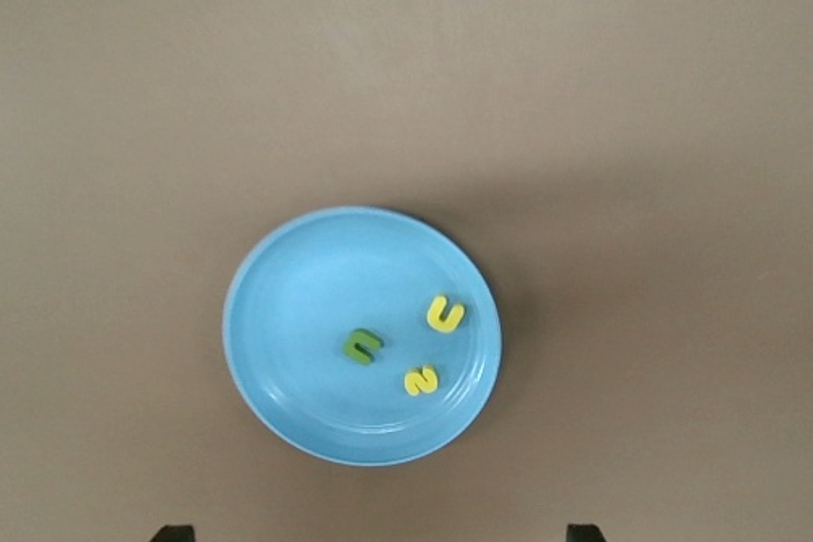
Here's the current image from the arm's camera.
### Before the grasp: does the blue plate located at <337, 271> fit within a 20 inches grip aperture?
yep

